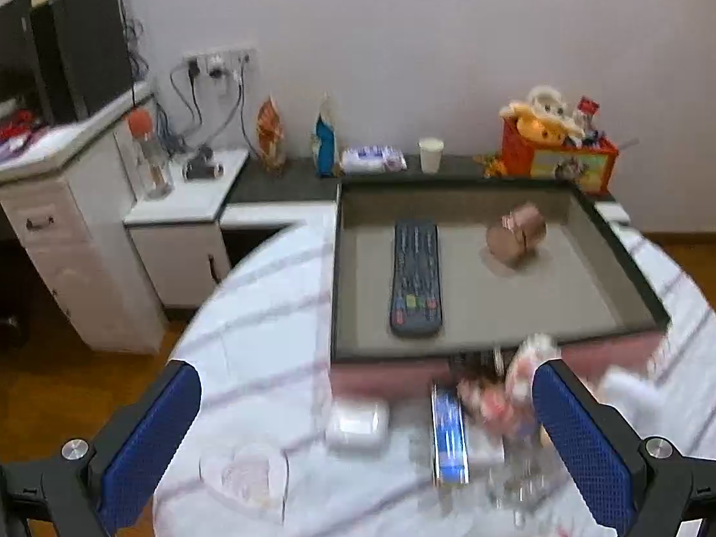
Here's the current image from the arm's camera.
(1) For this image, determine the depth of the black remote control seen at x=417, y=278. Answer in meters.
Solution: Close to 0.368 m.
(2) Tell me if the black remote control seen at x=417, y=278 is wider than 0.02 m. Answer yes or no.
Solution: yes
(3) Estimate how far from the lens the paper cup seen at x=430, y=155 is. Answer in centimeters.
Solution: It's 115.8 cm away.
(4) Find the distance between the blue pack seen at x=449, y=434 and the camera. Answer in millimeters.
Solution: Depth: 234 mm.
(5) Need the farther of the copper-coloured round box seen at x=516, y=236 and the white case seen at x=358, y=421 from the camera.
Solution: It would be the copper-coloured round box.
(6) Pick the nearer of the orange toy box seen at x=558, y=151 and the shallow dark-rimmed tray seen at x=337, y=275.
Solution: The shallow dark-rimmed tray is the nearer one.
